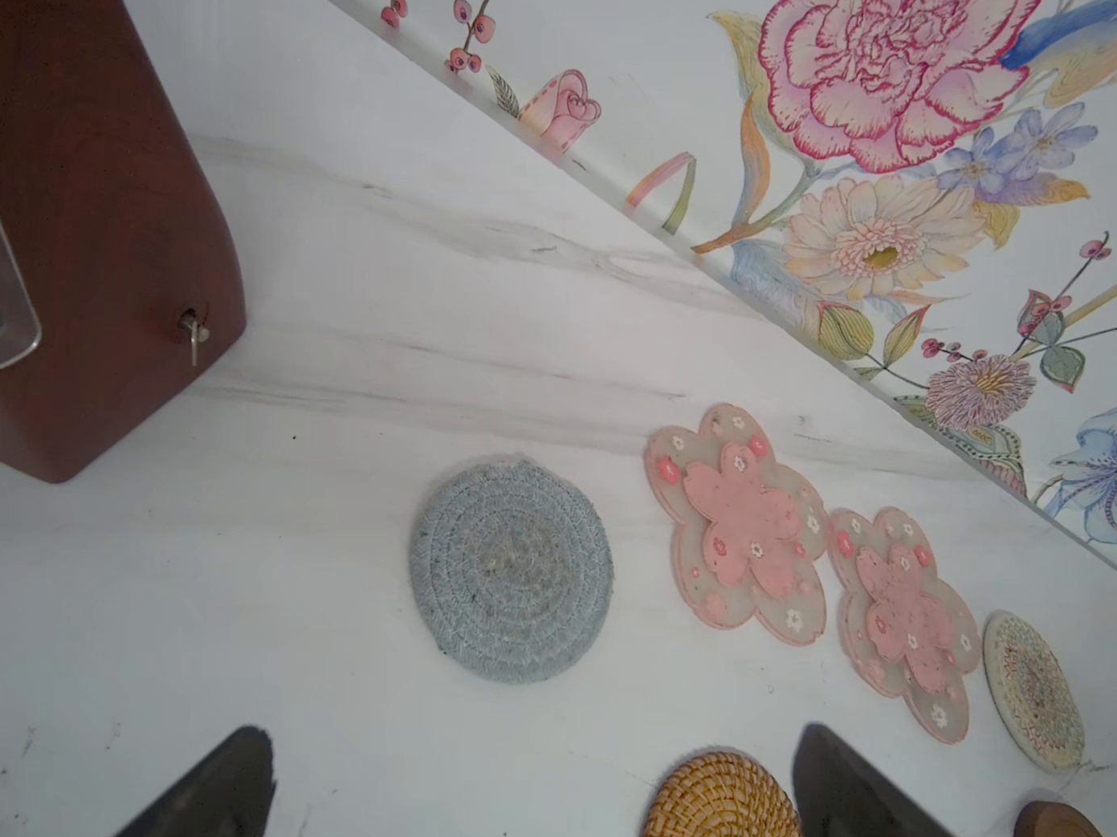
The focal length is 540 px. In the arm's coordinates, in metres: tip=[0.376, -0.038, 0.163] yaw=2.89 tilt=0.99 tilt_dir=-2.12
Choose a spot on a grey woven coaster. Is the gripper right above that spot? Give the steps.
Grey woven coaster: pixel (511, 550)
Spot straight below the gripper: (371, 752)
Error right in the image ≈ 0.058 m
Error up in the image ≈ 0.084 m
Image right, in the arm's axes = (cos(yaw), sin(yaw)) = (cos(2.89), sin(2.89)) = (-0.969, 0.249)
Image up, in the arm's axes = (-sin(yaw), cos(yaw)) = (-0.249, -0.969)
Move = error right × image right + error up × image up = 0.058 × (-0.969, 0.249) + 0.084 × (-0.249, -0.969) = (-0.077, -0.067) m
Goal = tip + move = (0.376, -0.038) + (-0.077, -0.067) = (0.299, -0.105) m
Distance to move = √((-0.077)² + (-0.067)²) = 0.102 m
Lined up (within 0.02 m)? 0.102 ≥ 0.02, so no
